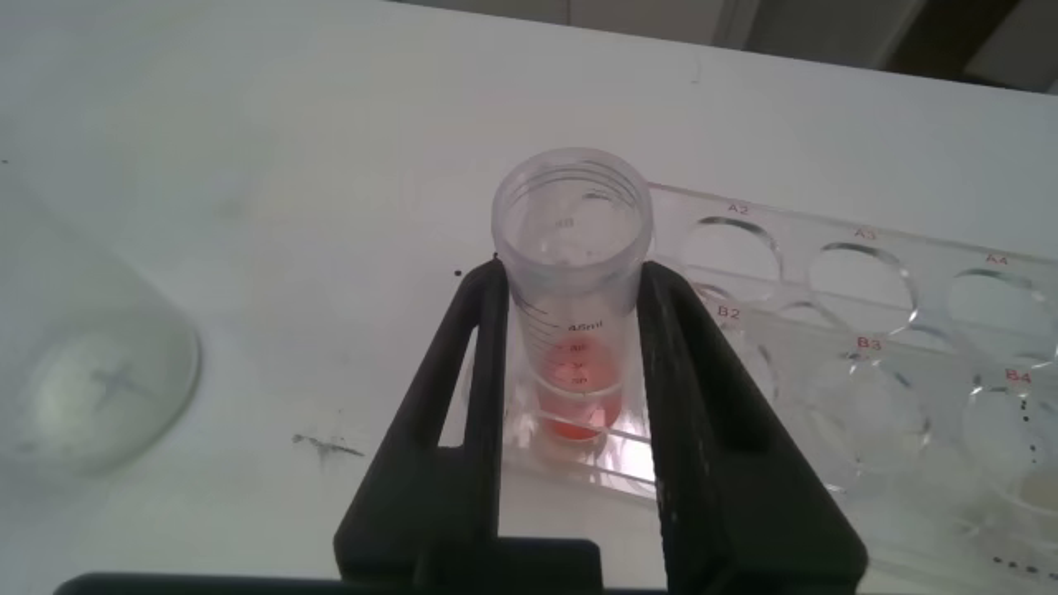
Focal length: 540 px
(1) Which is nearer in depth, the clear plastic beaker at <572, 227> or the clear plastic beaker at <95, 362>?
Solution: the clear plastic beaker at <572, 227>
